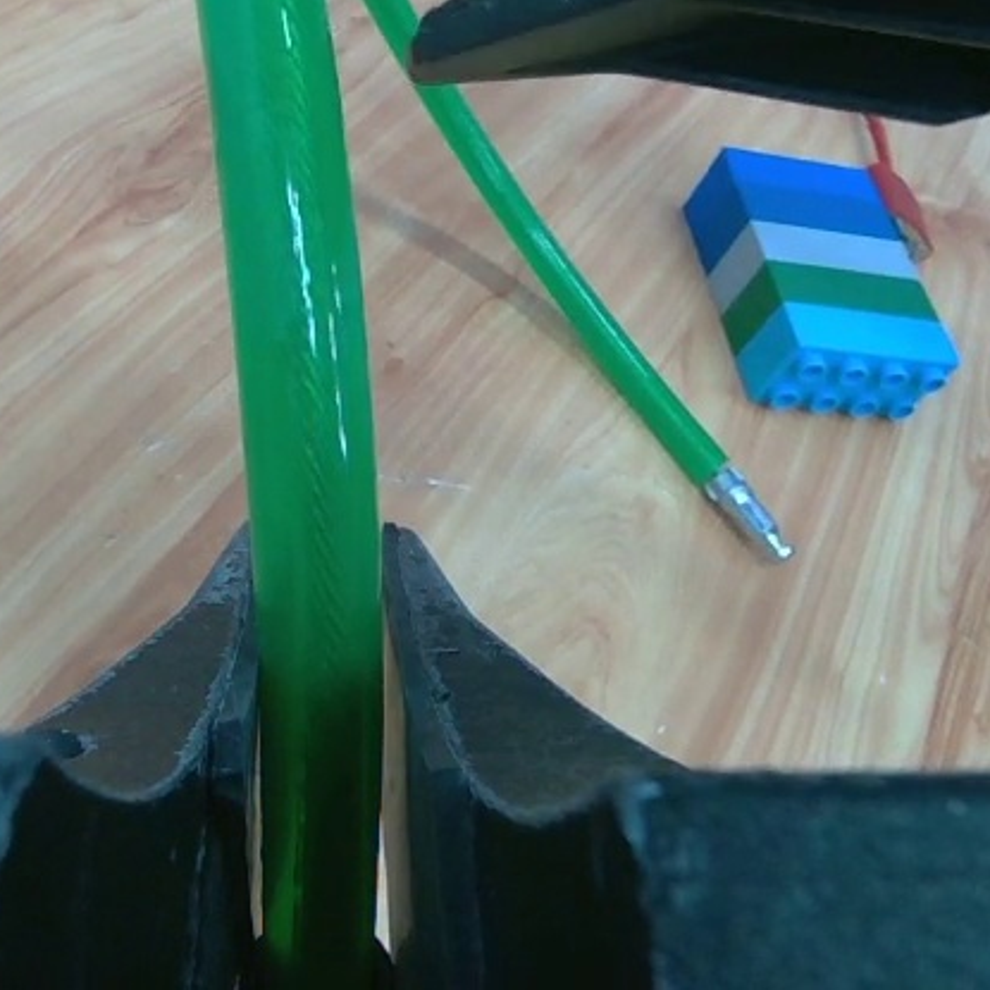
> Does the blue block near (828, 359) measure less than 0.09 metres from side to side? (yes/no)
yes
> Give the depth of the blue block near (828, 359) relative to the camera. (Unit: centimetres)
approximately 33.9 centimetres
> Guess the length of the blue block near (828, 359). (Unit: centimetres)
approximately 6.7 centimetres
